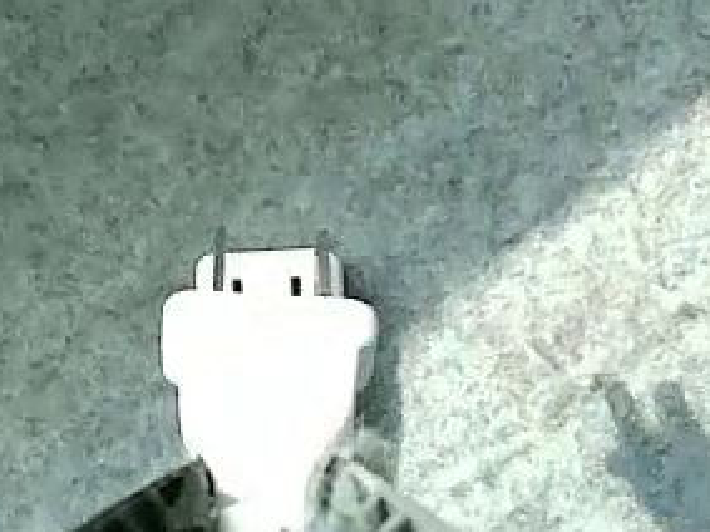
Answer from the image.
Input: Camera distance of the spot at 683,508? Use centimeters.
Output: The spot at 683,508 sits about 24.1 cm away.
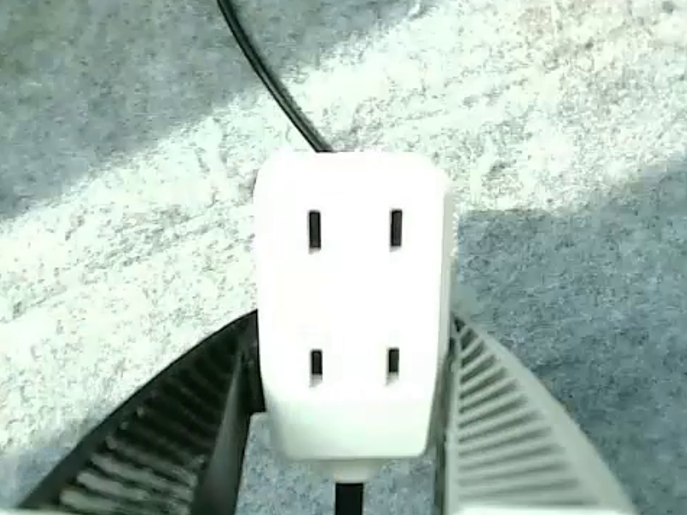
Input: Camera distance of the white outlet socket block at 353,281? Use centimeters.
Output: The white outlet socket block at 353,281 sits about 10.7 cm away.
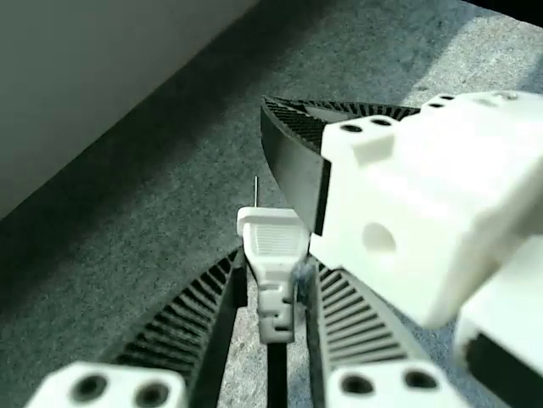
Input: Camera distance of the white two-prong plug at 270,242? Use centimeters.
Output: The white two-prong plug at 270,242 sits about 12.5 cm away.
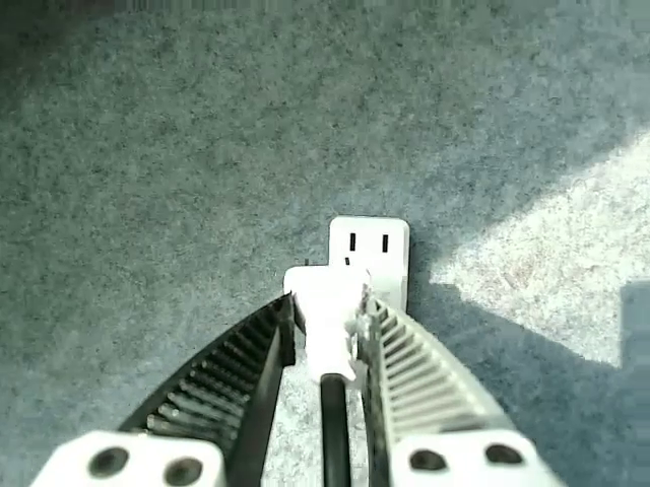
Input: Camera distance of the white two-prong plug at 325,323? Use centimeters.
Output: The white two-prong plug at 325,323 sits about 12.6 cm away.
